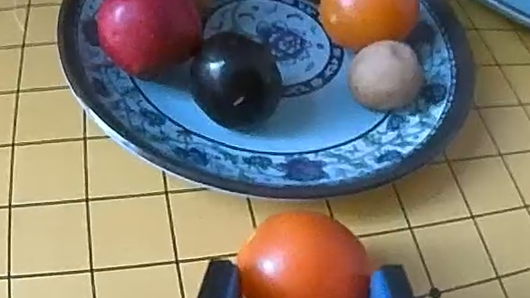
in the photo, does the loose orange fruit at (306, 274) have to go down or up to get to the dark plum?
up
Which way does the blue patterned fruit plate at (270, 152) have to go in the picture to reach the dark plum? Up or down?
up
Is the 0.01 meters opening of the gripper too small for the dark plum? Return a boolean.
true
